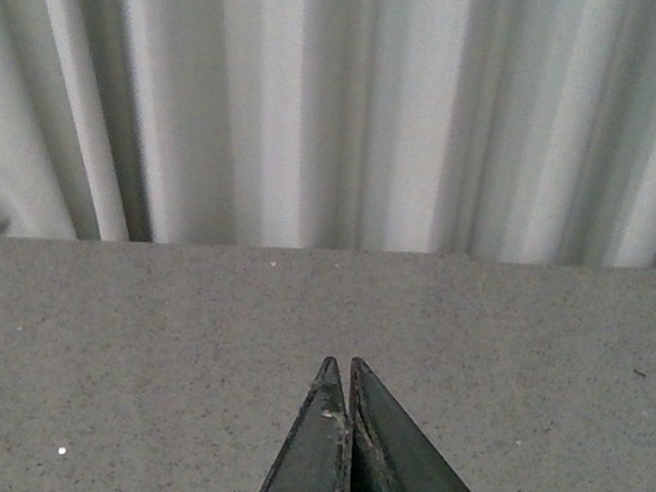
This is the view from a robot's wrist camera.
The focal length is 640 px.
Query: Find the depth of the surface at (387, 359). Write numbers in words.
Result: Five hundred eighteen millimetres
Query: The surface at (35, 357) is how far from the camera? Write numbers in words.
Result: Five hundred one millimetres
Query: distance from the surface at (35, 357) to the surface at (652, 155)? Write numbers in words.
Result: Five hundred seventy-five millimetres
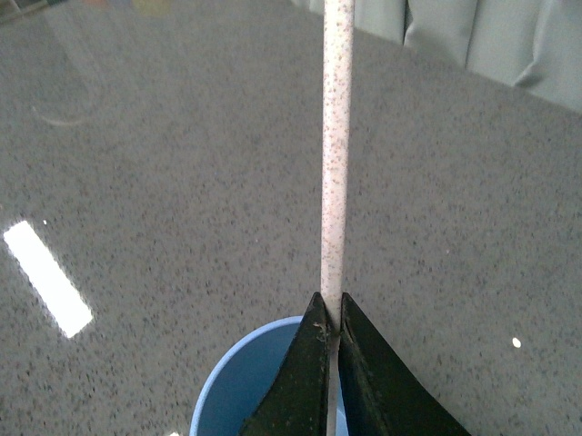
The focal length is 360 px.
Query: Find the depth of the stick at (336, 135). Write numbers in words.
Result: Seventy-eight millimetres
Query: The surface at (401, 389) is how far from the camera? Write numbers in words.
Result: Sixty-six millimetres
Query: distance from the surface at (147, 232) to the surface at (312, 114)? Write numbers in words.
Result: Two hundred four millimetres
